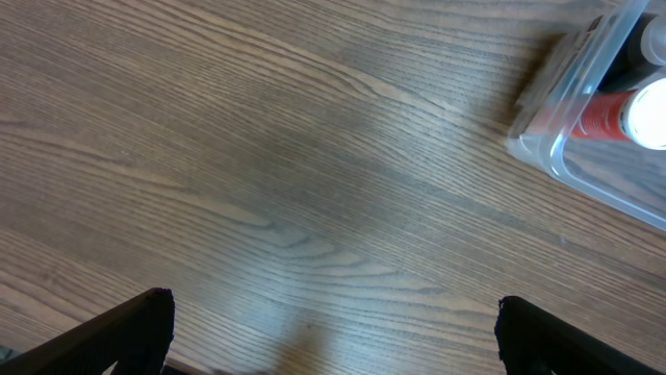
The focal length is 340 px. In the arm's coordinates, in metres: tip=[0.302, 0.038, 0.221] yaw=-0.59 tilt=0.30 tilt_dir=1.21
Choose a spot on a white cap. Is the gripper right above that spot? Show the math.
White cap: pixel (643, 126)
Going straight down, the gripper lands at: (350, 184)
Gap right in the picture ≈ 0.146 m
Gap up in the picture ≈ 0.053 m
Picture right, in the arm's axes = (cos(yaw), sin(yaw)) = (cos(-0.59), sin(-0.59)) = (0.831, -0.556)
Picture up, in the arm's axes = (-sin(yaw), cos(yaw)) = (0.556, 0.831)
Move = gap right * picture right + gap up * picture up = 0.146 * (0.831, -0.556) + 0.053 * (0.556, 0.831) = (0.151, -0.037) m
Target = tip + move = (0.302, 0.038) + (0.151, -0.037) = (0.453, 0.001) m
Length of the move = sqrt(0.151^2 + (-0.037)^2) = 0.155 m
Lined up (within 0.02 m)? 0.155 >= 0.02, so no
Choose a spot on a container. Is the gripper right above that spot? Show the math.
Container: pixel (614, 168)
Going straight down, the gripper lands at: (350, 184)
Gap right in the picture ≈ 0.237 m
Gap up in the picture ≈ 0.020 m
Picture right, in the arm's axes = (cos(yaw), sin(yaw)) = (cos(-0.59), sin(-0.59)) = (0.831, -0.556)
Picture up, in the arm's axes = (-sin(yaw), cos(yaw)) = (0.556, 0.831)
Move = gap right * picture right + gap up * picture up = 0.237 * (0.831, -0.556) + 0.020 * (0.556, 0.831) = (0.208, -0.115) m
Target = tip + move = (0.302, 0.038) + (0.208, -0.115) = (0.510, -0.077) m
Length of the move = sqrt(0.208^2 + (-0.115)^2) = 0.238 m
Lined up (within 0.02 m)? 0.238 >= 0.02, so no
